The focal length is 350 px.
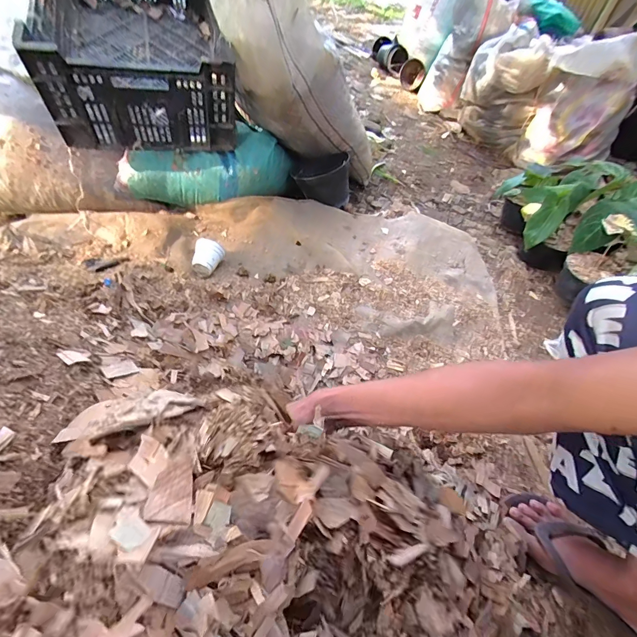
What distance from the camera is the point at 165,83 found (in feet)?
2.46

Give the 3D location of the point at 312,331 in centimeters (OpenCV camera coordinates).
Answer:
(-1.4, 3.0, 79.3)

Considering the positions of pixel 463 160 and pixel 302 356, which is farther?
pixel 463 160

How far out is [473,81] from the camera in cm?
131.5

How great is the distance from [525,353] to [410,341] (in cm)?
27.9

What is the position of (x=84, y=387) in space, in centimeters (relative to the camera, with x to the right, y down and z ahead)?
(-29.7, 8.7, 44.1)

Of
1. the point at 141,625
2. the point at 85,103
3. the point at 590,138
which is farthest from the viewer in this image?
the point at 590,138

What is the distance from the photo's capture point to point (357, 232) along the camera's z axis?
104.6 centimetres

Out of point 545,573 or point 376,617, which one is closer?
point 376,617

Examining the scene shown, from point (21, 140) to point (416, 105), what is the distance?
1484mm

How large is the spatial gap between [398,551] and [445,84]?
6.061 feet

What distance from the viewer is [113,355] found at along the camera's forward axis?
19.99 inches

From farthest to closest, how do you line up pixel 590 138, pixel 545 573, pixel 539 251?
pixel 590 138 → pixel 539 251 → pixel 545 573

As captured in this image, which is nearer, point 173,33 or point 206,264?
point 206,264

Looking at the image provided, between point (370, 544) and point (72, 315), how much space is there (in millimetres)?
538

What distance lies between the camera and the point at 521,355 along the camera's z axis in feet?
2.72

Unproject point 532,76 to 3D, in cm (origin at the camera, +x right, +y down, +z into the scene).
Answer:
(75.8, -85.5, 123.2)

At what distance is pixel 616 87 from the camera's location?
1141 millimetres

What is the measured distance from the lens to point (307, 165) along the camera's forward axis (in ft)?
3.51

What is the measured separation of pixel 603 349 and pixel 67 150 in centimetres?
117.8

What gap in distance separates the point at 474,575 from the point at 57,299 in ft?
2.74

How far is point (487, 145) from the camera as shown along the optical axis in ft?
4.84

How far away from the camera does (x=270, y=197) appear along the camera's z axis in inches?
39.63
